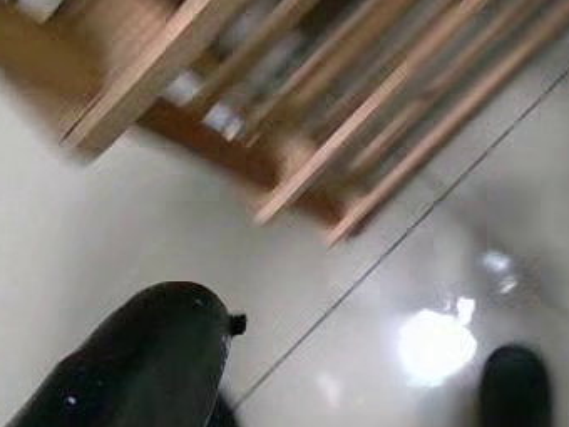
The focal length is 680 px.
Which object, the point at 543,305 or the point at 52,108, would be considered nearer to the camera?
the point at 52,108

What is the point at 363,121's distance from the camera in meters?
0.388

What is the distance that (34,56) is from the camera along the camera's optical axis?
19.6 centimetres

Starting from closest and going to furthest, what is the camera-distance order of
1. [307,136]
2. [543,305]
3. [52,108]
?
[52,108] → [307,136] → [543,305]

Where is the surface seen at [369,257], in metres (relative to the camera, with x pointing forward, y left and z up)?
(0.623, -0.079, -0.041)

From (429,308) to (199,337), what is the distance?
53.3cm

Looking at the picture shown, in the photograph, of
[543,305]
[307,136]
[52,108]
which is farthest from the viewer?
[543,305]

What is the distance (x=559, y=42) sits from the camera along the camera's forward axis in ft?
1.891

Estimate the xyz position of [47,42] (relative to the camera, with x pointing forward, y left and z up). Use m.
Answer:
(0.199, 0.064, 0.046)

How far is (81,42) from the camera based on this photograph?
0.212 metres

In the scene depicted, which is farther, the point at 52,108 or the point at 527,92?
the point at 527,92

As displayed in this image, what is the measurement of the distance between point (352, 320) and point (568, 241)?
0.692ft

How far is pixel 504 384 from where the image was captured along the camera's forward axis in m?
0.560

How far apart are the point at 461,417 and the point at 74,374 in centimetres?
56.3

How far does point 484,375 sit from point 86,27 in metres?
0.474

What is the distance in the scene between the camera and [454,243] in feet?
1.958

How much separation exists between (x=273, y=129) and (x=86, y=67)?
17.4cm

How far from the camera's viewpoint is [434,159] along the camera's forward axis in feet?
1.997

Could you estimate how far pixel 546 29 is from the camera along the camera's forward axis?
562 millimetres

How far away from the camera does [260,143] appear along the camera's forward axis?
0.369 m

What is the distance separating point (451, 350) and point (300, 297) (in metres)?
0.153

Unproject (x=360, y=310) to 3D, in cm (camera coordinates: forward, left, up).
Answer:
(62.2, -7.1, -9.2)

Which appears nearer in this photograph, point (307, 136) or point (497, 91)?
point (307, 136)
